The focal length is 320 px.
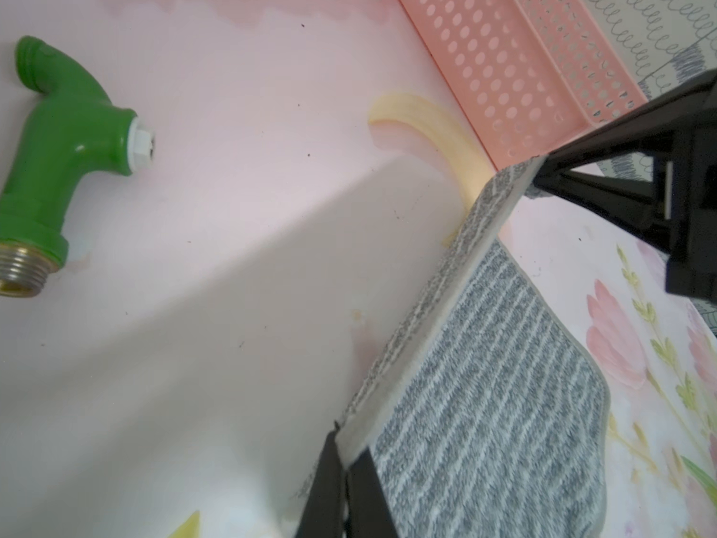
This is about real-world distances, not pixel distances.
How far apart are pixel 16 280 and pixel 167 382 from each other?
6.0 cm

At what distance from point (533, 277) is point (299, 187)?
0.225m

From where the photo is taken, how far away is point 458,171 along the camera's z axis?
0.969ft

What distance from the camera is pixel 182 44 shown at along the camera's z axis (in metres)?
0.190

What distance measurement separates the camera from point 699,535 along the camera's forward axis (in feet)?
0.942

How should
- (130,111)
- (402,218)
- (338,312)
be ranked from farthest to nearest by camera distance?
(402,218)
(338,312)
(130,111)

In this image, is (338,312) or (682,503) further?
(682,503)

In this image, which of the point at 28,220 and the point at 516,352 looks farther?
the point at 516,352

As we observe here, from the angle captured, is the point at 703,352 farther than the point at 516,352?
Yes

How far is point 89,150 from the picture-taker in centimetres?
12.6

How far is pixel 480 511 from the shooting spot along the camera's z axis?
0.179 m

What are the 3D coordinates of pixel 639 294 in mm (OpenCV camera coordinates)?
(341, 30, 403)

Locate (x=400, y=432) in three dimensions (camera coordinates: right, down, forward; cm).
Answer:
(2.2, 8.2, 17.3)

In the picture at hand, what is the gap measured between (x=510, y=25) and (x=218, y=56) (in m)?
0.247

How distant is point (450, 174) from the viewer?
28.8cm

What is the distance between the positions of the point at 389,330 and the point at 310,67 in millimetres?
191

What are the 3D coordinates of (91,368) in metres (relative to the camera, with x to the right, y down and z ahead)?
(-0.103, 0.036, 0.120)

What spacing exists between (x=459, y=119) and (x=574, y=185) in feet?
0.524

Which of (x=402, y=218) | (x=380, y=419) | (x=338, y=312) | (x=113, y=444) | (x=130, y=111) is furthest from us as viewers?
(x=402, y=218)

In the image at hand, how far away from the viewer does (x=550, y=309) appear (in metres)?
0.287

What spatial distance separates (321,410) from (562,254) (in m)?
0.303

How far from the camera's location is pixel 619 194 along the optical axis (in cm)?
19.6

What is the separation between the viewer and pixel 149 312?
136mm
